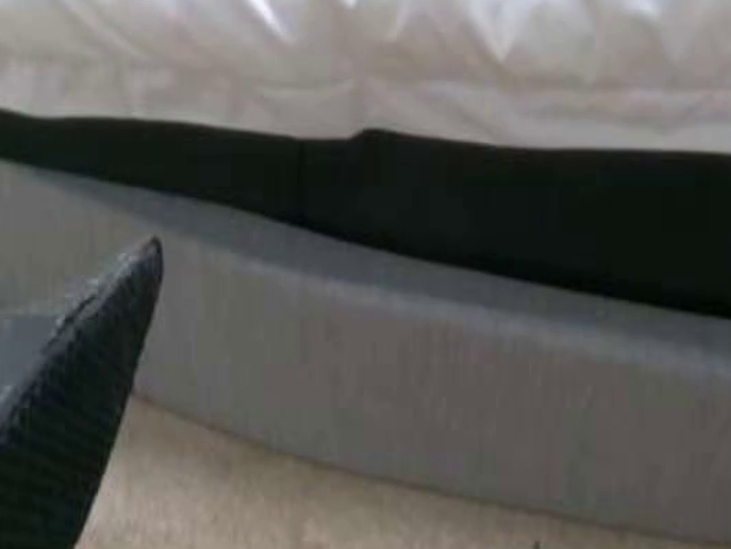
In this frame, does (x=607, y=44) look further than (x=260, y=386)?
No

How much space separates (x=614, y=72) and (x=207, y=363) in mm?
404

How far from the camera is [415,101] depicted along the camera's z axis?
0.468 m

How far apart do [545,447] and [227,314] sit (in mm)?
292

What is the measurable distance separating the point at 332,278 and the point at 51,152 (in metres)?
0.259

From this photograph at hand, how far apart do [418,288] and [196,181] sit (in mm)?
201

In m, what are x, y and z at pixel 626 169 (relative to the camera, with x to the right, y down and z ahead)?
(0.202, -0.061, 0.502)

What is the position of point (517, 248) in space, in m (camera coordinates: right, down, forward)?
(0.129, -0.017, 0.558)

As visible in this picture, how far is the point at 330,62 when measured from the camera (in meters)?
0.451

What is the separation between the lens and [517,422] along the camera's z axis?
1.884 ft

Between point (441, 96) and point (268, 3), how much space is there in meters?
0.125

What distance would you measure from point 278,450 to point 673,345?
14.52 inches

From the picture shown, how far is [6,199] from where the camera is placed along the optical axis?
24.65 inches

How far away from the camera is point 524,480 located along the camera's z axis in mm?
592

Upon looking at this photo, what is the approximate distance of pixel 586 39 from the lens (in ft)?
1.357

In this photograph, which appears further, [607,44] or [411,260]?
[411,260]

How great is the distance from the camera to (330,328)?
57.4 centimetres

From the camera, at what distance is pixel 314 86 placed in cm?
46.4

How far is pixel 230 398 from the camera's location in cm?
64.1

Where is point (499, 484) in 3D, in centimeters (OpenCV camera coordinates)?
(12.2, 14.2, 60.0)
